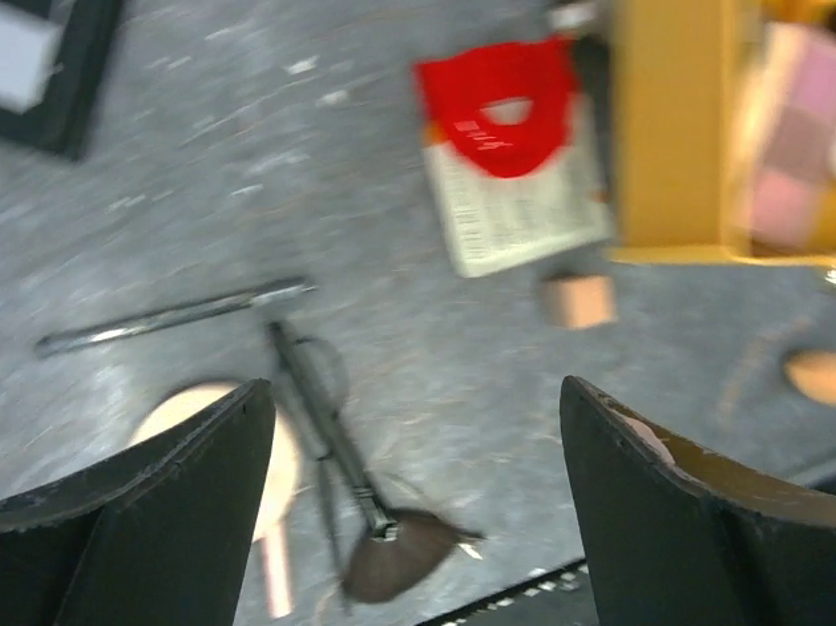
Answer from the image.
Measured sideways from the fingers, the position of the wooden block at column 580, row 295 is 10.1 cm right.
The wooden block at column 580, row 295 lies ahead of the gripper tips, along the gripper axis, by 15.7 cm.
